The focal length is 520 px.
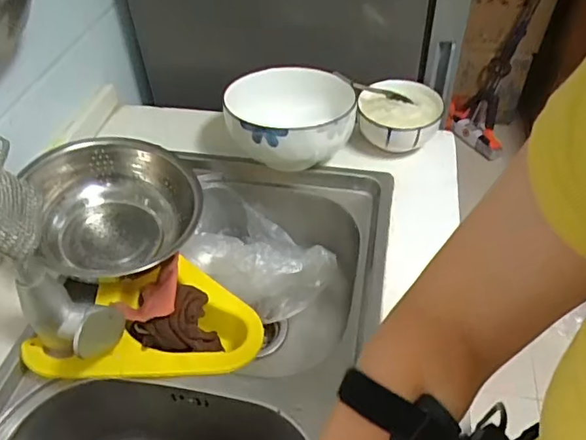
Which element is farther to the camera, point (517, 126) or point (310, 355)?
point (517, 126)

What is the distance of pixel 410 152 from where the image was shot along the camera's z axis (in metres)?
0.768

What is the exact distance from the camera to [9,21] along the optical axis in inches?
22.93

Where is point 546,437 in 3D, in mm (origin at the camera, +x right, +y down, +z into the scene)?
(143, 122, 292)

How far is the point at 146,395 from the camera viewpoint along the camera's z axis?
587mm

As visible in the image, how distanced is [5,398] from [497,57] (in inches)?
68.41

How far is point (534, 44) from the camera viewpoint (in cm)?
190.2

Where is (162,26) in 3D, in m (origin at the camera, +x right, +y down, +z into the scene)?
(-0.196, -0.290, 0.777)

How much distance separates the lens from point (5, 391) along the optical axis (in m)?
0.540

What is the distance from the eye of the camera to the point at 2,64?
0.620m

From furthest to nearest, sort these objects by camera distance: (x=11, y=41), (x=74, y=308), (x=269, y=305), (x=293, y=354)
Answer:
(x=293, y=354) → (x=269, y=305) → (x=11, y=41) → (x=74, y=308)

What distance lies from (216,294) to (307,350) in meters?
0.259

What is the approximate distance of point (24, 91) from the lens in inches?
31.32

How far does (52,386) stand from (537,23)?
76.09 inches

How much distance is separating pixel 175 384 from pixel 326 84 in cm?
45.0

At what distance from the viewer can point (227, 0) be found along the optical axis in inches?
24.08

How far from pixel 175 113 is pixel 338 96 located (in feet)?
0.905

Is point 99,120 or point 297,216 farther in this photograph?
point 99,120

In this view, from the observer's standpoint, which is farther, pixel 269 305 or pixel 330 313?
pixel 330 313

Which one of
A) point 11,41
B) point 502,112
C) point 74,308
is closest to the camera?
point 74,308

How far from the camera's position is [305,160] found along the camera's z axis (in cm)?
71.7

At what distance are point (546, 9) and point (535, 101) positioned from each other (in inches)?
14.73

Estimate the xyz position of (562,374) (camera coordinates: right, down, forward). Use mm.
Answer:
(139, 80, 268)
